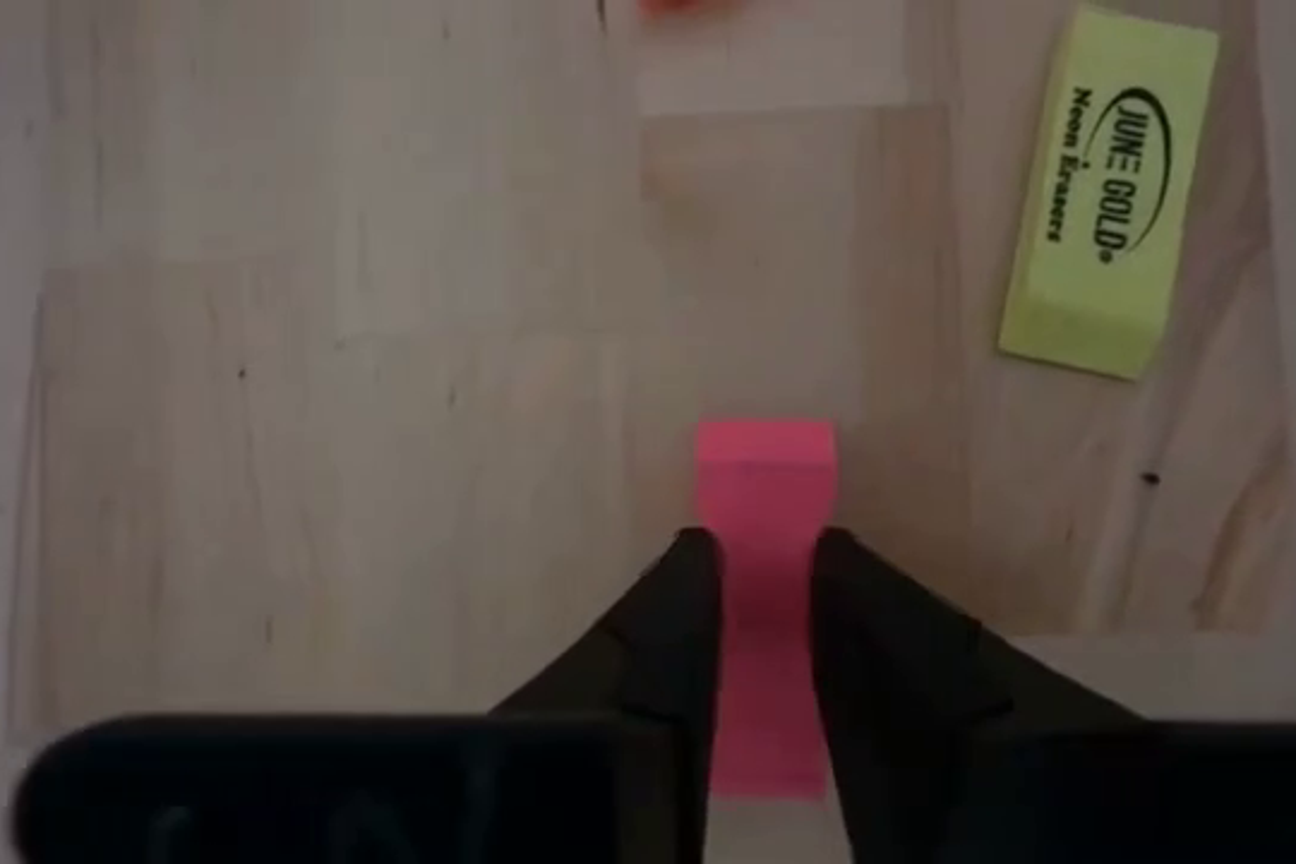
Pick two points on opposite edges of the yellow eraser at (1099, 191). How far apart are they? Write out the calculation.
Physical span ≈ 2.1 cm
Endpoints: (1030, 178), (1185, 208)
Apparent span = sqrt((1185 - 1030)^2 + (208 - 178)^2) = 158 px
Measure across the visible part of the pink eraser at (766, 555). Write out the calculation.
Physical span ≈ 4.8 cm
Endpoints: (766, 423), (766, 795)
Apparent span = 795 - 423 = 372 px
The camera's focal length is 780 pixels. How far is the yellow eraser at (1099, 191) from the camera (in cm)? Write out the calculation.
Distance = focal length * physical span / apparent span = 780 * 2.1 / 158 = 10.4 cm
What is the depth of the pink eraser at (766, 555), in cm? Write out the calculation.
Distance = focal length * physical span / apparent span = 780 * 4.8 / 372 = 10.1 cm
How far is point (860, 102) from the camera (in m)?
0.113
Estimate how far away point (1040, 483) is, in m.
0.108
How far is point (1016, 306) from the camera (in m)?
0.108
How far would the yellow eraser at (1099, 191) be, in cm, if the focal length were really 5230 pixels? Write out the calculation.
Distance = focal length * physical span / apparent span = 5230 * 2.1 / 158 = 69.5 cm
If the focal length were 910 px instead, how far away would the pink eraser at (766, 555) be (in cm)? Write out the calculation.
Distance = focal length * physical span / apparent span = 910 * 4.8 / 372 = 11.7 cm
